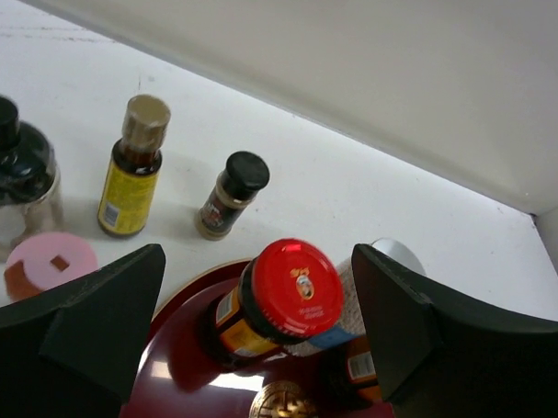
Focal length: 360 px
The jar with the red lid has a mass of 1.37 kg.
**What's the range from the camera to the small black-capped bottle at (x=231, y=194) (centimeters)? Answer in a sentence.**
From the lens, the small black-capped bottle at (x=231, y=194) is about 31.7cm away.

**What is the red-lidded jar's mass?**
The red-lidded jar has a mass of 1.37 kg.

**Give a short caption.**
Gripper above assorted jars and bottles

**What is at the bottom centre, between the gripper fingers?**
It is a shiny dark red round tray with a gold-coloured emblem.

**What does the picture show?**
Several bottles and jars stand on a white surface and a dark red round tray, seen between two black gripper fingers.

